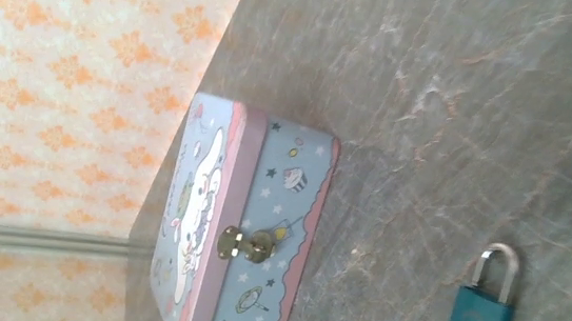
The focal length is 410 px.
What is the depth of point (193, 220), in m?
0.290
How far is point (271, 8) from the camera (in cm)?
44.0
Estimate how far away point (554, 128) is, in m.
0.170
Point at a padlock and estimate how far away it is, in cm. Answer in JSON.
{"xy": [480, 318], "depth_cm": 17.4}
